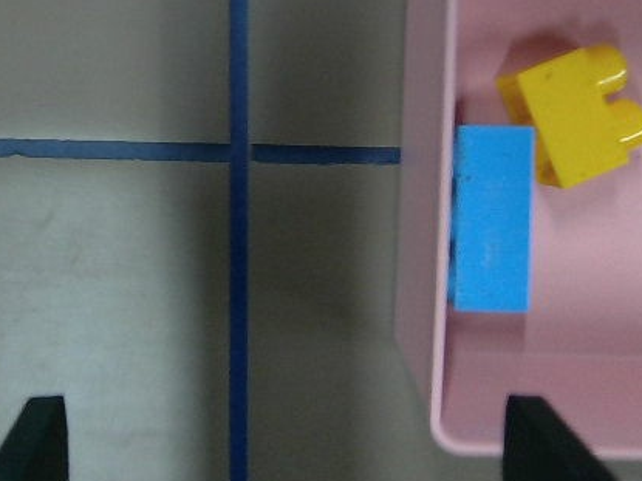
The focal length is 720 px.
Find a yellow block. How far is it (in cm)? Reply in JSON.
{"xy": [590, 133], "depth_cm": 36.9}
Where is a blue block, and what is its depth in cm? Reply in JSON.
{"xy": [494, 153], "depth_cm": 36.6}
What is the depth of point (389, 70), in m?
0.40
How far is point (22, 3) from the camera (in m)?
0.39
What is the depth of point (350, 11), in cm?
39.5
